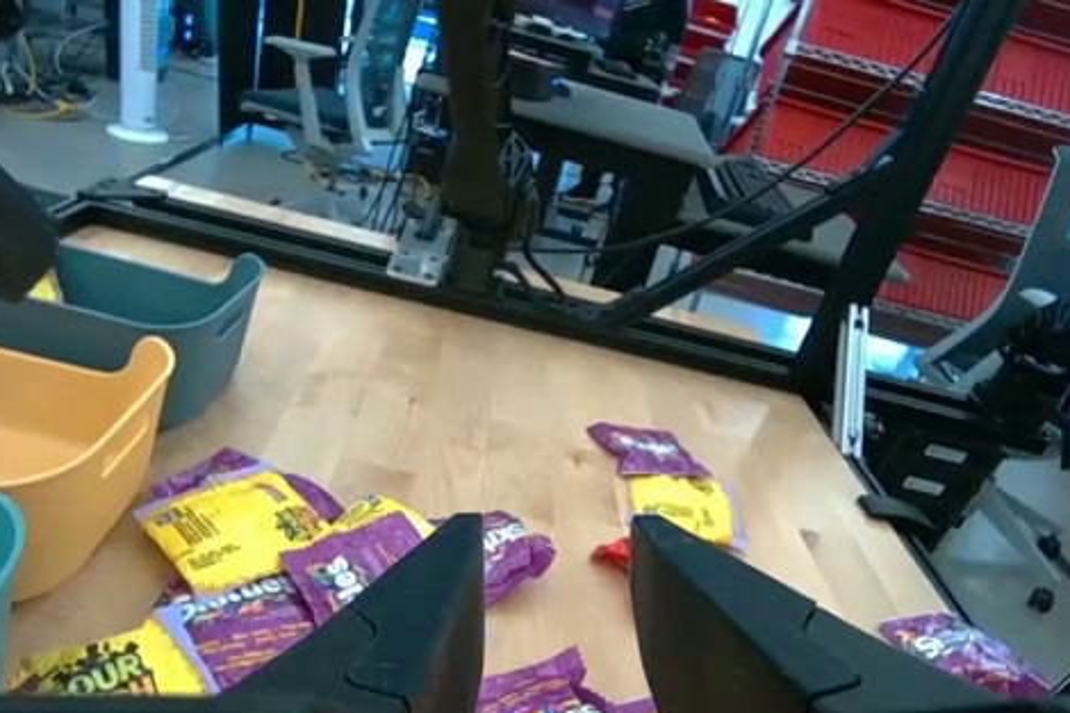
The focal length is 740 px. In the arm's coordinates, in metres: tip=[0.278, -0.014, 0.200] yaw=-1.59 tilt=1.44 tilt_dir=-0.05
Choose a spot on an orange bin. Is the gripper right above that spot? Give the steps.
Orange bin: at (7, 422)
Where the gripper would land: below the image
Gap right in the image ≈ -0.250 m
Gap up in the image ≈ 0.267 m
Image right, in the arm's axes = (cos(yaw), sin(yaw)) = (cos(-1.59), sin(-1.59)) = (-0.019, -1.000)
Image up, in the arm's axes = (-sin(yaw), cos(yaw)) = (1.000, -0.019)
Move = gap right * image right + gap up * image up = -0.250 * (-0.019, -1.000) + 0.267 * (1.000, -0.019) = (0.272, 0.245) m
Target = tip + move = (0.278, -0.014) + (0.272, 0.245) = (0.550, 0.231) m
Length of the move = sqrt(0.272^2 + 0.245^2) = 0.366 m
Lined up (within 0.02 m)? 0.366 >= 0.02, so no
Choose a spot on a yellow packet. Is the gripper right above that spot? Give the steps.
Yellow packet: at (231, 525)
Where the gripper would land: below the image
Gap right in the image ≈ -0.110 m
Gap up in the image ≈ 0.215 m
Image right, in the arm's axes = (cos(yaw), sin(yaw)) = (cos(-1.59), sin(-1.59)) = (-0.019, -1.000)
Image up, in the arm's axes = (-sin(yaw), cos(yaw)) = (1.000, -0.019)
Move = gap right * image right + gap up * image up = -0.110 * (-0.019, -1.000) + 0.215 * (1.000, -0.019) = (0.217, 0.106) m
Target = tip + move = (0.278, -0.014) + (0.217, 0.106) = (0.495, 0.092) m
Length of the move = sqrt(0.217^2 + 0.106^2) = 0.242 m
Lined up (within 0.02 m)? 0.242 >= 0.02, so no
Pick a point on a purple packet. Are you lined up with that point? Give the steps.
Purple packet: at (934, 636)
Where the gripper would land: below the image
Gap right in the image ≈ 0.311 m
Gap up in the image ≈ 0.256 m
Image right, in the arm's axes = (cos(yaw), sin(yaw)) = (cos(-1.59), sin(-1.59)) = (-0.019, -1.000)
Image up, in the arm's axes = (-sin(yaw), cos(yaw)) = (1.000, -0.019)
Move = gap right * image right + gap up * image up = 0.311 * (-0.019, -1.000) + 0.256 * (1.000, -0.019) = (0.250, -0.316) m
Target = tip + move = (0.278, -0.014) + (0.250, -0.316) = (0.528, -0.330) m
Length of the move = sqrt(0.250^2 + (-0.316)^2) = 0.403 m
Lined up (within 0.02 m)? 0.403 >= 0.02, so no
